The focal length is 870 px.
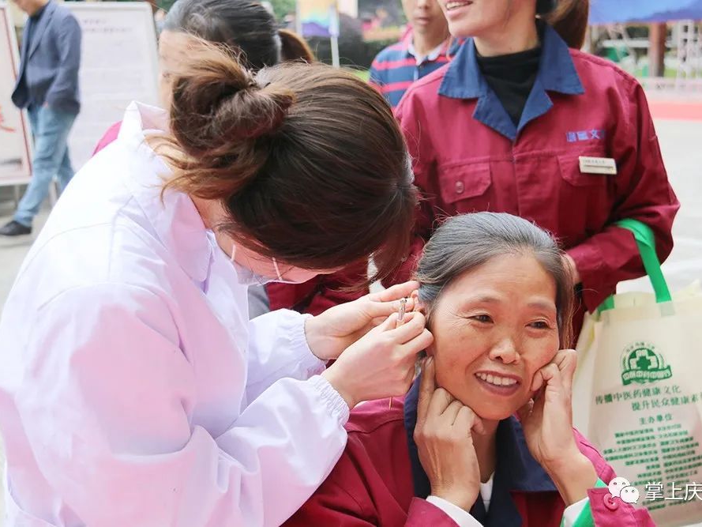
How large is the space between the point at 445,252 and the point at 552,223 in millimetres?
569

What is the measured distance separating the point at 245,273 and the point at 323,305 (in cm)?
75

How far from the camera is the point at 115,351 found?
44.8 inches

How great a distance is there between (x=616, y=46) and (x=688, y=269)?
537 inches

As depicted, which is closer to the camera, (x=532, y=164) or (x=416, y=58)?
(x=532, y=164)

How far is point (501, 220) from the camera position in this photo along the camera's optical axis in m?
1.69

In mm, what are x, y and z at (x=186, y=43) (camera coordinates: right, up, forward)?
(-353, 472, 1877)

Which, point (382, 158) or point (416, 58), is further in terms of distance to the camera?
point (416, 58)

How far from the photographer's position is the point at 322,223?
126 cm

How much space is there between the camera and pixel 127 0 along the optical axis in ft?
25.3

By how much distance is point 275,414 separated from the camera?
53.4 inches

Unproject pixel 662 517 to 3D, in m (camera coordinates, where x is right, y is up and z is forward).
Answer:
(0.81, -0.66, 2.27)

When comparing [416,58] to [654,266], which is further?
[416,58]

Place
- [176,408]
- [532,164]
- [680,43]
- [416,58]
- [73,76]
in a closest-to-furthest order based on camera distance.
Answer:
[176,408], [532,164], [416,58], [73,76], [680,43]

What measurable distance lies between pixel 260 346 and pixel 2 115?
6.83m

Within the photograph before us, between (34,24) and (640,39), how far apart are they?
14.7 metres

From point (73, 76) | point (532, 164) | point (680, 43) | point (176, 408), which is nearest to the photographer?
point (176, 408)

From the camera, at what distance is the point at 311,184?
124cm

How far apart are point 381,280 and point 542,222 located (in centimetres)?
61

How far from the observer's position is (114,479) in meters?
1.15

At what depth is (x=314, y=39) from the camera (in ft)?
35.3

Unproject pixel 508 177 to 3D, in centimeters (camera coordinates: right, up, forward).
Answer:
(39, 21, 213)

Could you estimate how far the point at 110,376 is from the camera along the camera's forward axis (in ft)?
3.74
